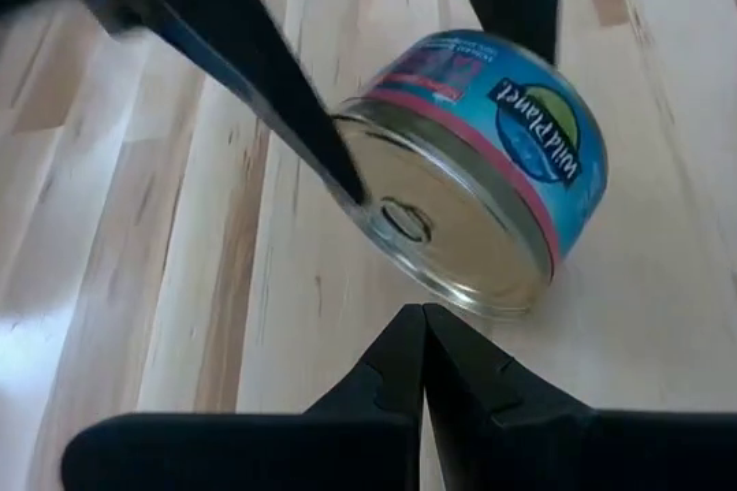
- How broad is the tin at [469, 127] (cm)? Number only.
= 6.8
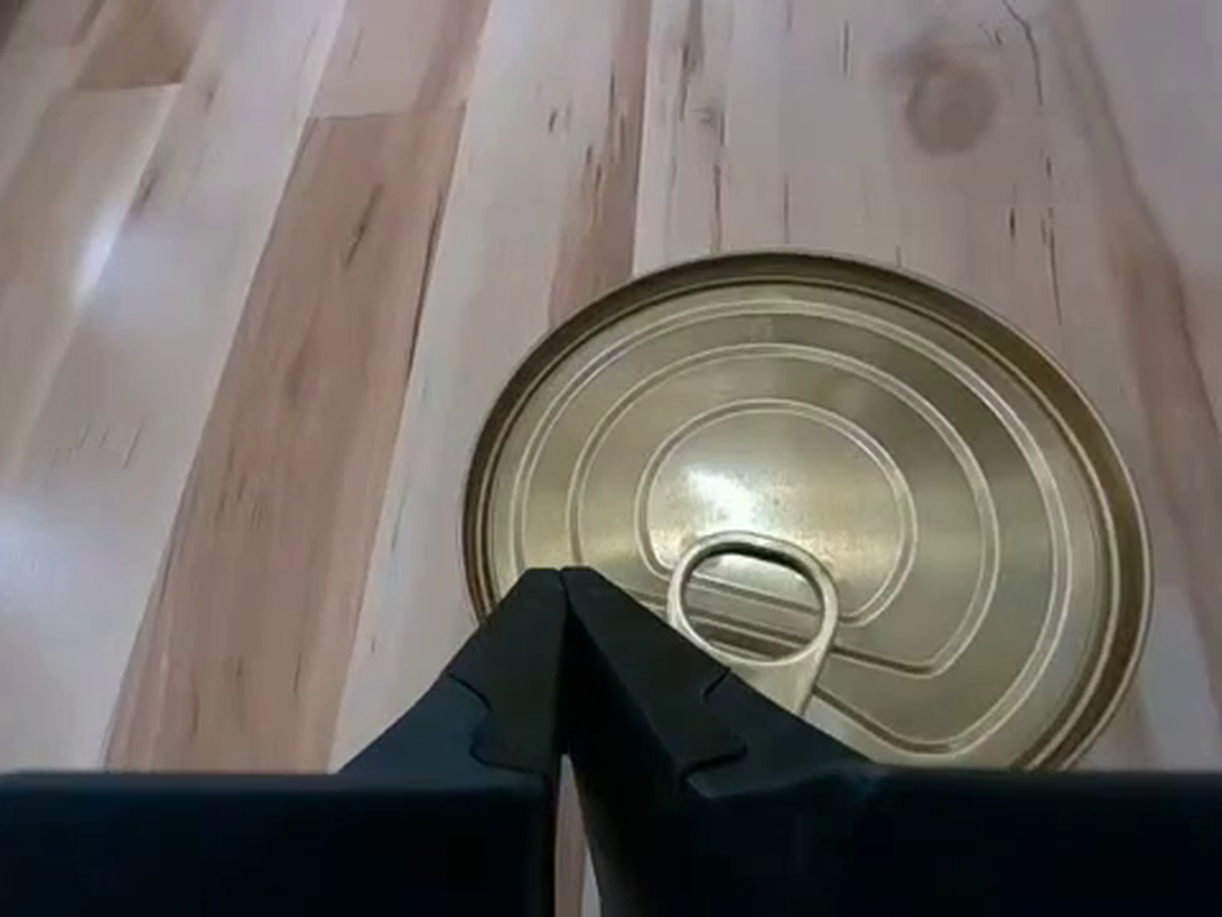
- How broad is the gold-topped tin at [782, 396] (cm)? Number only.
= 6.1
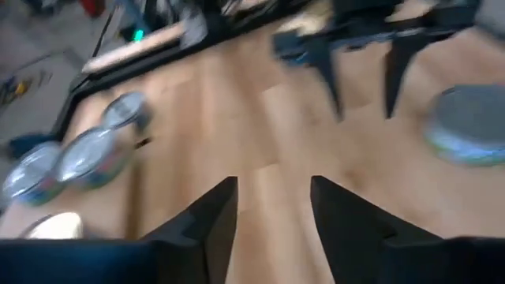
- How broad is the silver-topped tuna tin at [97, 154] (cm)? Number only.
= 8.5
